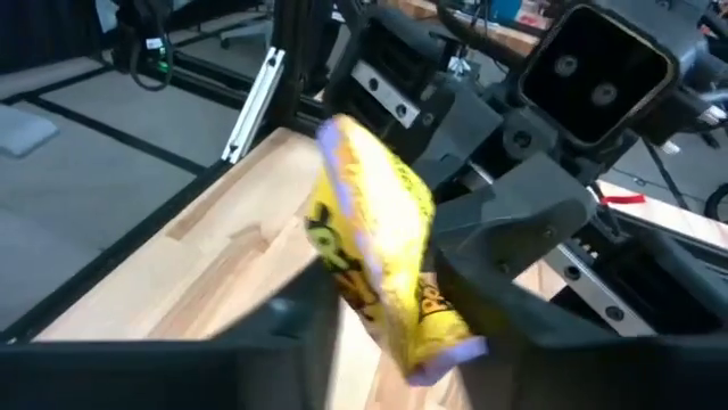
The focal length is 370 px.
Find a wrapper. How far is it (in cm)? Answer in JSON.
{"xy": [372, 206], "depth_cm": 8.2}
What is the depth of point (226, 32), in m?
2.732
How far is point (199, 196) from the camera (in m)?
0.389
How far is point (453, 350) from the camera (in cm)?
7.6
